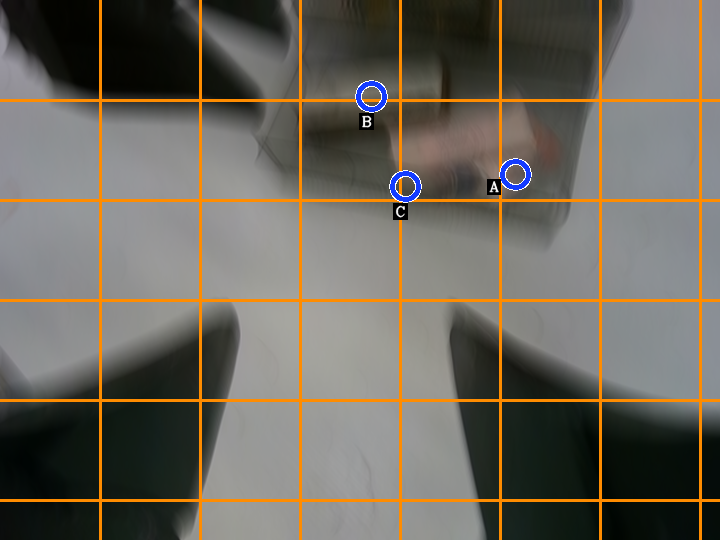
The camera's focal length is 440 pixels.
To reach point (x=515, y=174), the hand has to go right.
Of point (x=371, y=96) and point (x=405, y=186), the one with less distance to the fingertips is point (x=405, y=186).
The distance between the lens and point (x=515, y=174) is 13.1 in.
